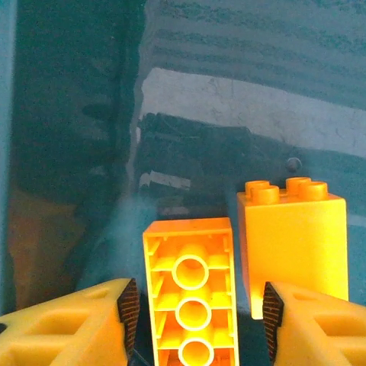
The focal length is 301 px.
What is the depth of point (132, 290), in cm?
9.1
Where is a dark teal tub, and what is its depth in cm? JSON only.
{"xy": [280, 92], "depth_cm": 12.1}
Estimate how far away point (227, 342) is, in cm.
10.9
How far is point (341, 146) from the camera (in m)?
0.12
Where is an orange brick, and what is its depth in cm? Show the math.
Location: (188, 259)
Edge pixels: (149, 295), (234, 291)
Span in pixels = sqrt((234 - 149)^2 + (295 - 291)^2) = 85 px
Physical span ≈ 3.0 cm
Depth = focal length * physical span / span in pixels = 301 * 3.0 / 85 = 10.6 cm
